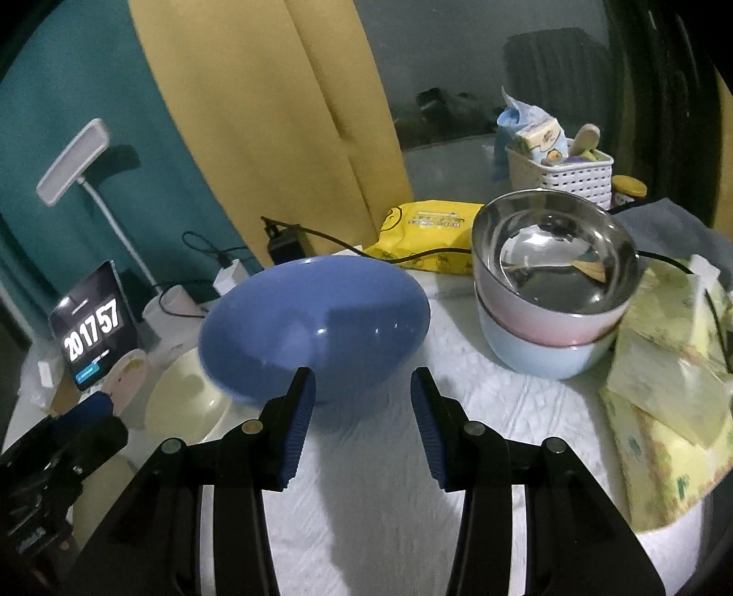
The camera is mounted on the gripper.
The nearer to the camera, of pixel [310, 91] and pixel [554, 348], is pixel [554, 348].
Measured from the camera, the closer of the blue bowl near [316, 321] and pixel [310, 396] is pixel [310, 396].
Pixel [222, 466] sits 5.7 centimetres from the camera.
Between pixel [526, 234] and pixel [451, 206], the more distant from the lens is pixel [451, 206].
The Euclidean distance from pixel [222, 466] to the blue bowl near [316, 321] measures 19.6 centimetres.
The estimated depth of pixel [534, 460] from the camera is 6.3 centimetres.
